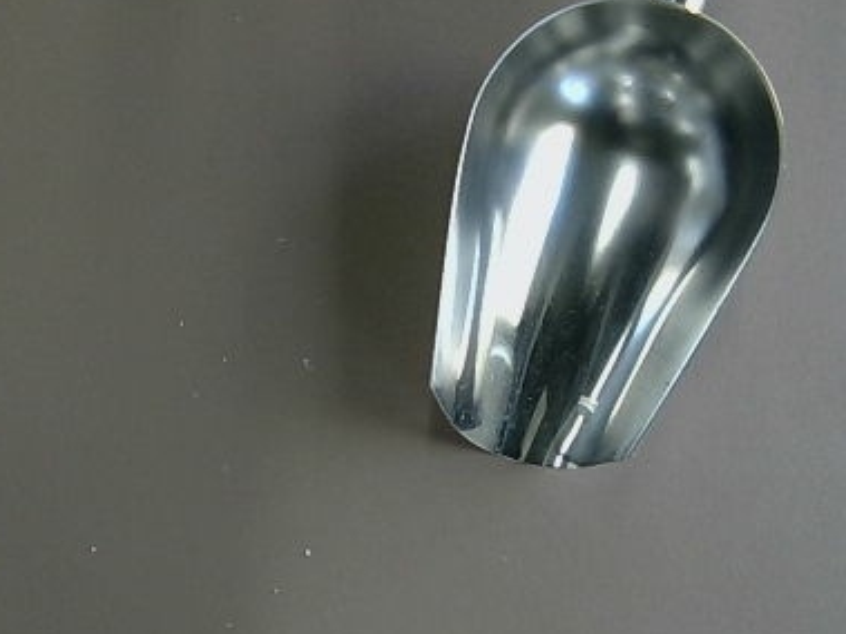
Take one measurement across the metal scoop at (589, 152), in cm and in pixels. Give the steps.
Physical size ≈ 9.5 cm
Edge pixels: (468, 131), (773, 186)
Size in pixels = √((773 − 468)² + (186 − 131)²) = 310 px
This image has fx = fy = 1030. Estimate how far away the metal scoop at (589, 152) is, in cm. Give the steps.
Depth = focal length × physical size / size in pixels = 1030 × 9.5 / 310 = 31.6 cm
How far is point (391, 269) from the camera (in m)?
0.35
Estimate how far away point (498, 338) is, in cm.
33.6
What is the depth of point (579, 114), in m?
0.33
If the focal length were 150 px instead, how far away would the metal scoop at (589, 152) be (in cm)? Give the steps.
Depth = focal length × physical size / size in pixels = 150 × 9.5 / 310 = 4.6 cm
